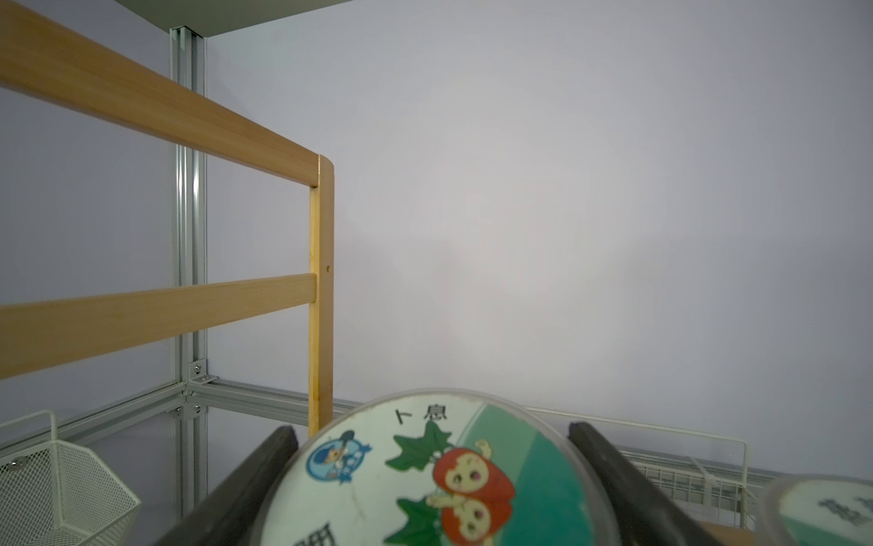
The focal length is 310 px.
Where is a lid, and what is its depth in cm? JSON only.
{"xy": [434, 467], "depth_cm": 7.8}
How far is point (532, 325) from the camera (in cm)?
37.8
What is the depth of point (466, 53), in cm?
38.6
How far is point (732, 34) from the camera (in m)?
0.315
